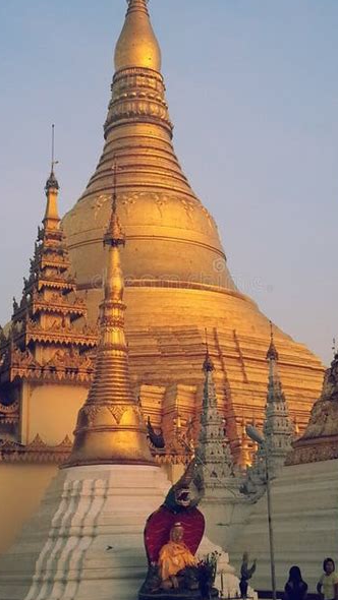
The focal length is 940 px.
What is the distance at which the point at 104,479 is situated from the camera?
633 inches

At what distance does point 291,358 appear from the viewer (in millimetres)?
33137

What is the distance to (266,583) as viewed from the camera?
16969 millimetres

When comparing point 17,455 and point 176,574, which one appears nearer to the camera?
point 176,574

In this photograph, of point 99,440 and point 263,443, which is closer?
point 99,440

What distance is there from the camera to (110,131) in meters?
39.1

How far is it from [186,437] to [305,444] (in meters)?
8.64

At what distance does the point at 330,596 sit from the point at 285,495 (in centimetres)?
626

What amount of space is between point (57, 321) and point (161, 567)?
9920 millimetres

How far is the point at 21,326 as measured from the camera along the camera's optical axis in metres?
22.1

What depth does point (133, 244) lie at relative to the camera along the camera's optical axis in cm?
3492

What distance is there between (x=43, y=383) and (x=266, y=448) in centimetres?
539

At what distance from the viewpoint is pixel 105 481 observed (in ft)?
52.5

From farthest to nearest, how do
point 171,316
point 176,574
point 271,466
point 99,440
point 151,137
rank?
point 151,137, point 171,316, point 271,466, point 99,440, point 176,574

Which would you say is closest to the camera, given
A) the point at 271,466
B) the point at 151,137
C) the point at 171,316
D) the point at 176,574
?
the point at 176,574

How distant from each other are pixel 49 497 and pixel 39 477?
111 inches

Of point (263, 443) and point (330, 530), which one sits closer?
point (330, 530)

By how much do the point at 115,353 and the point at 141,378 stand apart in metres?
11.9

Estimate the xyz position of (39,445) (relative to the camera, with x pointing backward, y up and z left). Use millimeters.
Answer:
(-19522, -3025, 2689)

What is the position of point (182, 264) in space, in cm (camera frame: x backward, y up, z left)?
(-3475, 131, -51)

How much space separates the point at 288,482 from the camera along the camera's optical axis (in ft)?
57.5

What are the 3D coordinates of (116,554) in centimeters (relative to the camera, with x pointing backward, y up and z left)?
(-1449, -391, 80)

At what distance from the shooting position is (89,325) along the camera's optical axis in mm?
23339
